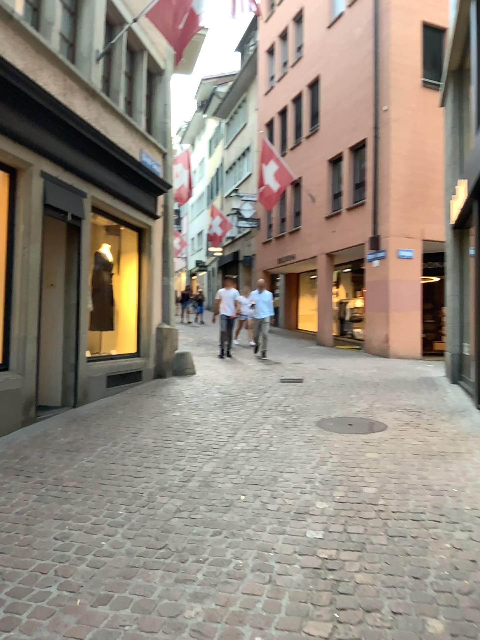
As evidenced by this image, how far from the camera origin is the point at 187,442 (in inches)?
188

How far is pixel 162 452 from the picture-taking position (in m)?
4.47

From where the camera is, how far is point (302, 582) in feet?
7.95

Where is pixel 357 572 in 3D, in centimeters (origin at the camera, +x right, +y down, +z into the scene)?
(55, 121, 250)

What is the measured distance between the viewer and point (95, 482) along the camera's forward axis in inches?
147

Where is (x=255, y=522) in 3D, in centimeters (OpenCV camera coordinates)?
(9, 121, 308)

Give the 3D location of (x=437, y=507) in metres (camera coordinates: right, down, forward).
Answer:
(1.20, 1.17, 3.22)

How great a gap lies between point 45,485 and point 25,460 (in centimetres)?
63

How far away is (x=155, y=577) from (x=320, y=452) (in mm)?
2205

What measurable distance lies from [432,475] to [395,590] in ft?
5.24

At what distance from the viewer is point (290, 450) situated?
14.8 ft

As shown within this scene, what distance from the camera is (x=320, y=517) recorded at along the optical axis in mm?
3131

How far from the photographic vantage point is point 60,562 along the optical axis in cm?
262

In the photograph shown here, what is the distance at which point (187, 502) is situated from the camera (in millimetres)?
3391

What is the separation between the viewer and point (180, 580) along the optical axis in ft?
8.07
